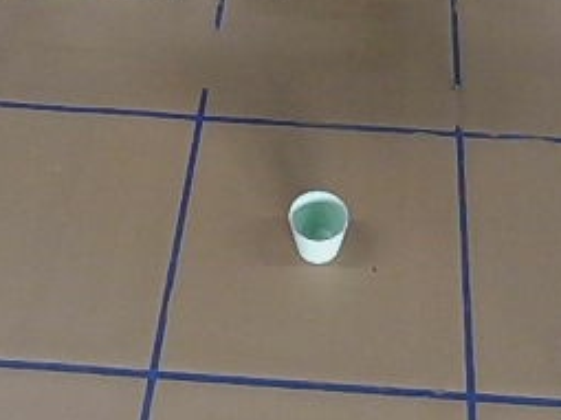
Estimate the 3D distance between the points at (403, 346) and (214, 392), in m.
0.25
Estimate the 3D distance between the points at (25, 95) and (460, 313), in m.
0.74
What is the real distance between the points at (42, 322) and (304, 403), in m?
0.36
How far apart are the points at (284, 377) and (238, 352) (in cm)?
6.7
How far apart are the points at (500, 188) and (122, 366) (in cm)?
58.2
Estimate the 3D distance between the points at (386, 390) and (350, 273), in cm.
16.5
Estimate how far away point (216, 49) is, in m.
1.34
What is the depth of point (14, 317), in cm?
106.6
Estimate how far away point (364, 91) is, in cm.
128.7
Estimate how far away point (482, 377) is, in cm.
102.4
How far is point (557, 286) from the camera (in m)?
1.09
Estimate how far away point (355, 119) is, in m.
1.26
